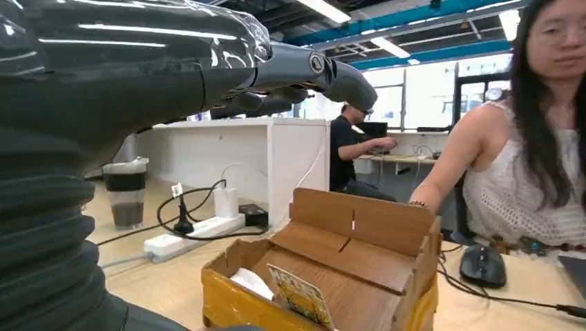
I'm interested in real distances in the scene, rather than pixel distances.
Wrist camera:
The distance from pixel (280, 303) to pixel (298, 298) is 1.5 inches.
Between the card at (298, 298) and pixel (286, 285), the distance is 0.6 inches.
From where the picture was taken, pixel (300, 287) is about 8.4 inches away.
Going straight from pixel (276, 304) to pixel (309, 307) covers 1.8 inches.
